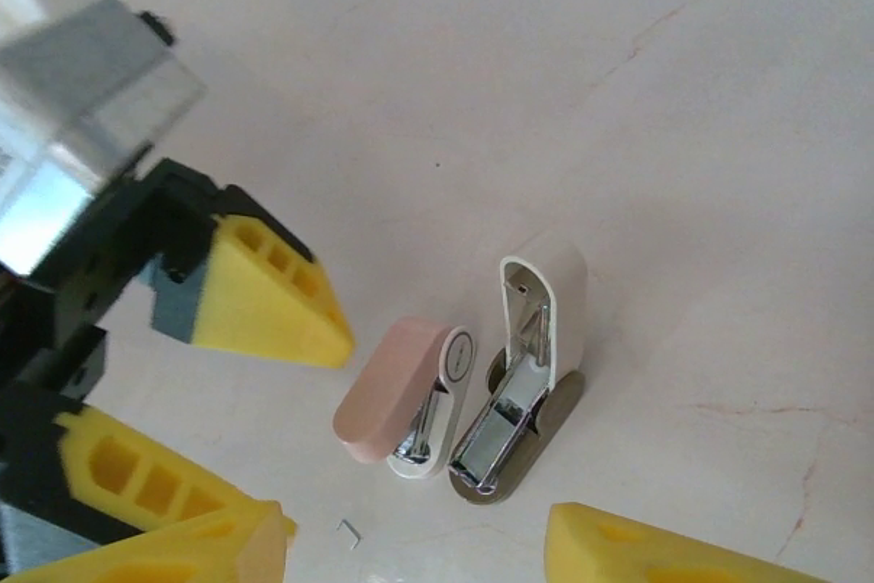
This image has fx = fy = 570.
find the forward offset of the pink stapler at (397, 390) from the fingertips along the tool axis The approach depth from the fingertips to the pink stapler at (397, 390) is about 4.4 in.
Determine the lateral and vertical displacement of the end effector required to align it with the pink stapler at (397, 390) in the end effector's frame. In the tool frame, pointing the fingers straight at the pink stapler at (397, 390) calls for a shift of 0.2 in left and 1.8 in down.
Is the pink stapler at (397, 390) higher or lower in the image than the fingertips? In the image, the pink stapler at (397, 390) appears higher than the fingertips.
